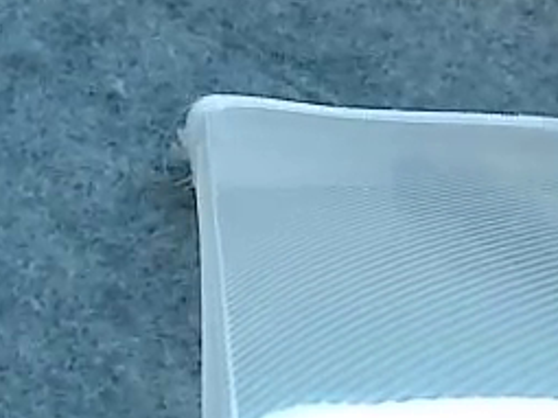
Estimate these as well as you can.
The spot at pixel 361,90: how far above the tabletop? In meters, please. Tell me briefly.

It's 0.000 meters up.

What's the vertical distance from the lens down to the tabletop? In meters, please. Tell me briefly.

The camera is at 0.298 meters.

